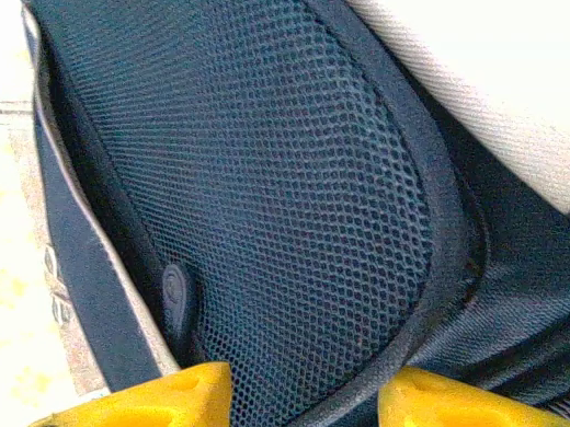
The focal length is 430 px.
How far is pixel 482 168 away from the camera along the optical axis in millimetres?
81

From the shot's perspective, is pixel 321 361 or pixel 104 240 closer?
pixel 321 361

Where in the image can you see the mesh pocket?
(277, 182)

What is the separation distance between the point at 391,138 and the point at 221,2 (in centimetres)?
5.5

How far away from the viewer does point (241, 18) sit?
0.096m

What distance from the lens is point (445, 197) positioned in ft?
0.237

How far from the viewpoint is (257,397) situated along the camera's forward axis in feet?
0.334

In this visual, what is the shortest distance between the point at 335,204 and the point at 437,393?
0.129 feet

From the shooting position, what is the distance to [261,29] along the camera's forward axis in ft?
0.305

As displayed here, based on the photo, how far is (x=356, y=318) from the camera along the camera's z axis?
0.084 metres

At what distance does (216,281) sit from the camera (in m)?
0.115

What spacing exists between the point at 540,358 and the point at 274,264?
62mm

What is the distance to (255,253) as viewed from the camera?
0.338 ft

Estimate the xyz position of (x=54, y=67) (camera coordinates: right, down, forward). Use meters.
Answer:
(-0.099, -0.063, 0.188)

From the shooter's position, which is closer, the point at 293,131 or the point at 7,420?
the point at 293,131

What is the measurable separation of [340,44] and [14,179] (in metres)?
0.725

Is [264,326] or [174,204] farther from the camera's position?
[174,204]

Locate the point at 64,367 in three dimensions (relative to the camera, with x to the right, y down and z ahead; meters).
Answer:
(-0.326, 0.228, 0.639)
